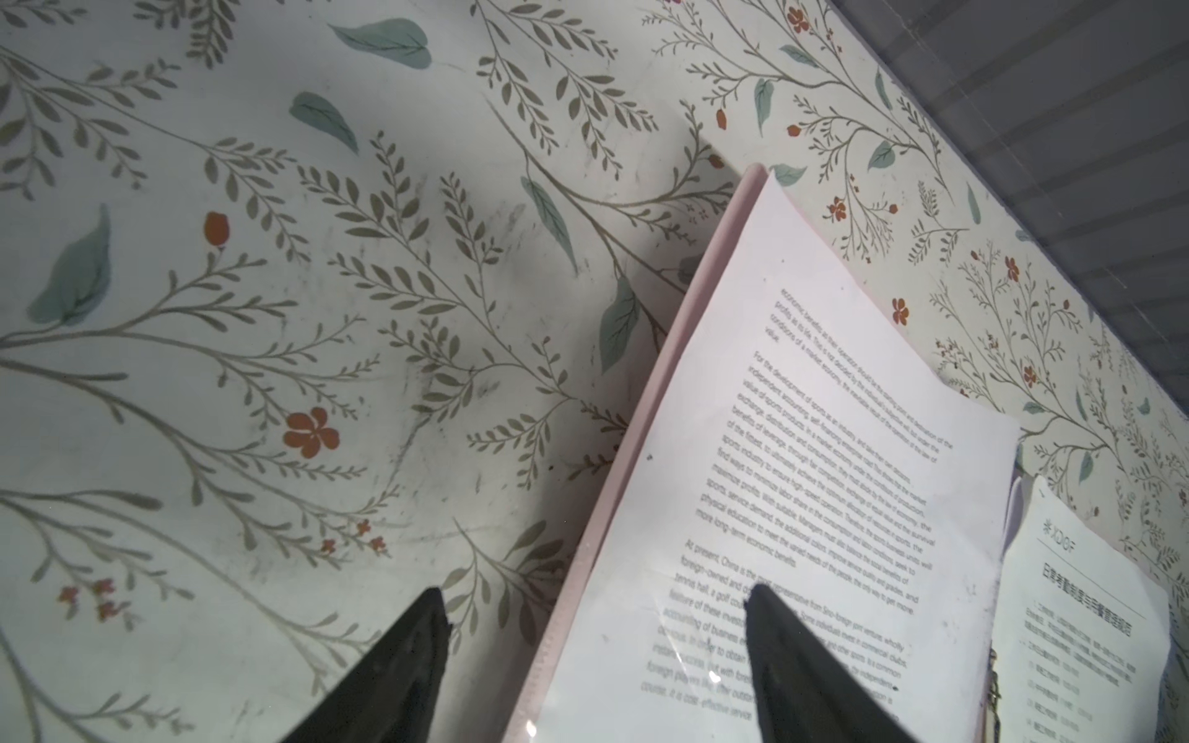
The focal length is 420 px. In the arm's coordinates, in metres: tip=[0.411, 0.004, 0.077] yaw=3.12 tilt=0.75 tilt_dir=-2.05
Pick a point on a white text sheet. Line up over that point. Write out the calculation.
White text sheet: pixel (805, 417)
Going straight down, the gripper lands at: (525, 556)
Offset right in the image ≈ 0.117 m
Offset up in the image ≈ 0.049 m
Image right, in the arm's axes = (cos(yaw), sin(yaw)) = (cos(3.12), sin(3.12)) = (-1.000, 0.022)
Image up, in the arm's axes = (-sin(yaw), cos(yaw)) = (-0.022, -1.000)
Move = offset right · image right + offset up · image up = 0.117 · (-1.000, 0.022) + 0.049 · (-0.022, -1.000) = (-0.118, -0.046) m
New position = tip + move = (0.411, 0.004) + (-0.118, -0.046) = (0.293, -0.042) m
Distance to move = √((-0.118)² + (-0.046)²) = 0.127 m
Already lined up (within 0.02 m)? 0.127 ≥ 0.02, so no
